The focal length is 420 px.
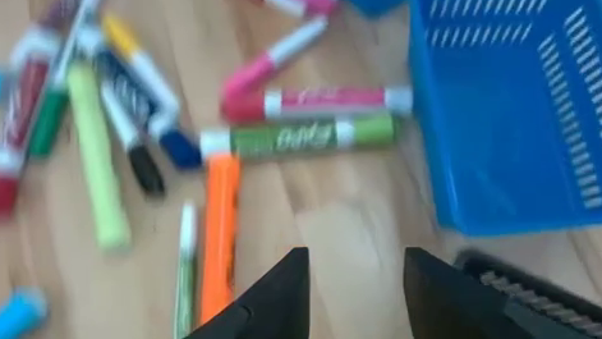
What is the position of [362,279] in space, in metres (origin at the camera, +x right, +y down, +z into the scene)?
(0.036, 0.064, 0.237)

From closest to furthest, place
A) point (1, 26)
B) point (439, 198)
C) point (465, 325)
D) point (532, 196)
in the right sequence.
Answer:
point (465, 325), point (439, 198), point (532, 196), point (1, 26)

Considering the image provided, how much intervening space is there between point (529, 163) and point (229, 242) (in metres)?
0.19

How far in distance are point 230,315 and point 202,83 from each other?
23.5cm

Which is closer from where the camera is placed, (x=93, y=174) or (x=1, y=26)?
(x=93, y=174)

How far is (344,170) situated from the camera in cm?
26.1

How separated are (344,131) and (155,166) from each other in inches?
4.58

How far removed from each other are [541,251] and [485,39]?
0.14m

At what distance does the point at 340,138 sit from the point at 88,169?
15.0 centimetres

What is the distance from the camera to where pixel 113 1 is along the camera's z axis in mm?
308

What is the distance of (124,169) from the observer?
26.1 cm

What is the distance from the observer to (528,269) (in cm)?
23.7

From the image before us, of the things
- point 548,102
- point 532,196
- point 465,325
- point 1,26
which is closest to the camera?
point 465,325

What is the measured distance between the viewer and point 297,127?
10.07 inches

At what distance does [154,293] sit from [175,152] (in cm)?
8.2

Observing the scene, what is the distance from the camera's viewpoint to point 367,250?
0.24 metres

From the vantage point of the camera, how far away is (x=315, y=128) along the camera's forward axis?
25.4 centimetres

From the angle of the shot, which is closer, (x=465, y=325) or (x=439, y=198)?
(x=465, y=325)

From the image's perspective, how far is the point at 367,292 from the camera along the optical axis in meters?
0.23

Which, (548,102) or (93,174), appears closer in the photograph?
(93,174)

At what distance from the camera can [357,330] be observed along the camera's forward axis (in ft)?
0.74

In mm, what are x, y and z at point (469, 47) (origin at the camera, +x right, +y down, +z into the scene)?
(117, -84, 287)

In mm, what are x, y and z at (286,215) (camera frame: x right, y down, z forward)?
(-8, 28, 251)
